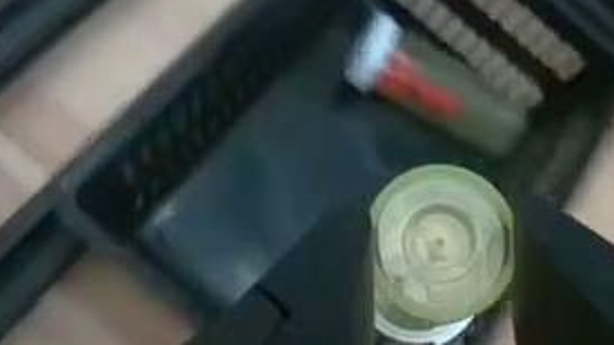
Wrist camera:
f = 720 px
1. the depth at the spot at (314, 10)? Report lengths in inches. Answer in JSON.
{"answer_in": 9.7}
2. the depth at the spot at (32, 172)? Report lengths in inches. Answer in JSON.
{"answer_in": 9.0}
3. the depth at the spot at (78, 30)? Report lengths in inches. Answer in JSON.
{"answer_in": 9.5}
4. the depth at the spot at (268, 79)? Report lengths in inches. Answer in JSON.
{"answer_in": 9.8}
